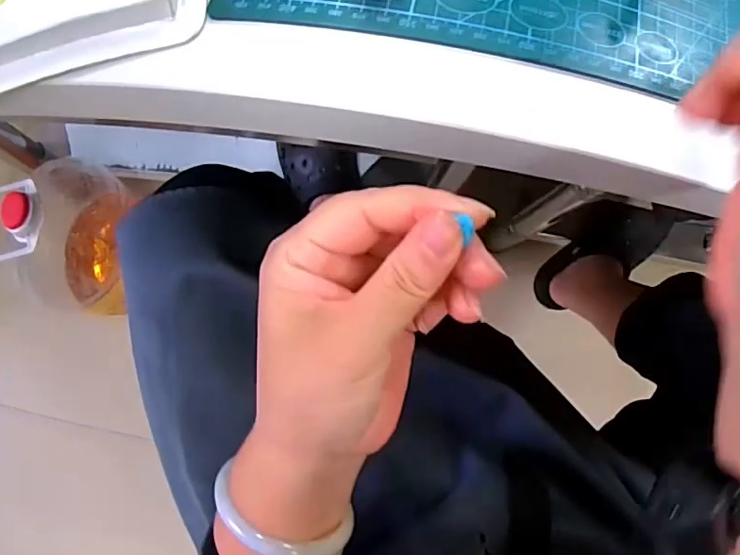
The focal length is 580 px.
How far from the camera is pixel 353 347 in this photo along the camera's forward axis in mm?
187

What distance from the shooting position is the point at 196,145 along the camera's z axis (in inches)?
33.79

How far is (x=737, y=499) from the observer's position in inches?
7.94

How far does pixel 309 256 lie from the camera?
0.662 ft

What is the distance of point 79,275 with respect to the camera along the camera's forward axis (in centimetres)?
95.5

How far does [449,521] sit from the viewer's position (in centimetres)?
36.5

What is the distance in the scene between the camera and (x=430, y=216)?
180 millimetres

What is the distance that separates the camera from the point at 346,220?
0.656 ft
